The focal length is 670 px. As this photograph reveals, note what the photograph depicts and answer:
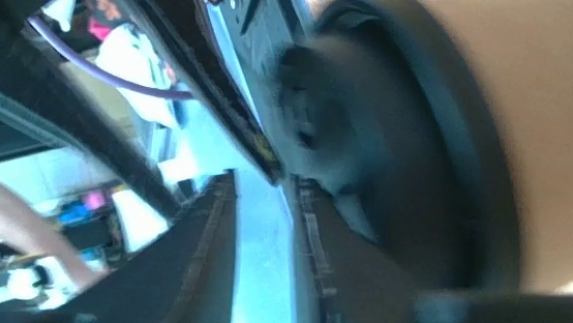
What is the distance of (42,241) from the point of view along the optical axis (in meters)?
1.103

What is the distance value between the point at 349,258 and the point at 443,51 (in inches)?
2.03

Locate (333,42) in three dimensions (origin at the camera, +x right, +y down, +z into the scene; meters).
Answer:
(0.010, -0.026, 0.148)

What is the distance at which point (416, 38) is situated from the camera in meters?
0.130

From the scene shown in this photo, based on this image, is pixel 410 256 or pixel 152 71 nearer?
pixel 410 256

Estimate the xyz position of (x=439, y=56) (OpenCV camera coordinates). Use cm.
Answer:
(2.9, -2.0, 12.7)

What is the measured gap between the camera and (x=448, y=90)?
124 mm

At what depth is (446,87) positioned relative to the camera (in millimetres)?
125

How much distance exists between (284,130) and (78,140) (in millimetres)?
52

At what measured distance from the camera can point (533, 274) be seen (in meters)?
0.131

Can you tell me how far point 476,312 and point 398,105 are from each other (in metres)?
0.098

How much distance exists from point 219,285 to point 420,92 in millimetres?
57

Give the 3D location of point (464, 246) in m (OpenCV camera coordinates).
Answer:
(0.034, 0.016, 0.129)

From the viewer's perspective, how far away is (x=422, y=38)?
0.426 ft

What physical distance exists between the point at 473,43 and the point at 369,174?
0.033m

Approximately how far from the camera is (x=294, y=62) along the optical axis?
0.516 feet

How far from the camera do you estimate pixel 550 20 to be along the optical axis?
0.145 m

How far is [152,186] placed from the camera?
0.151 meters
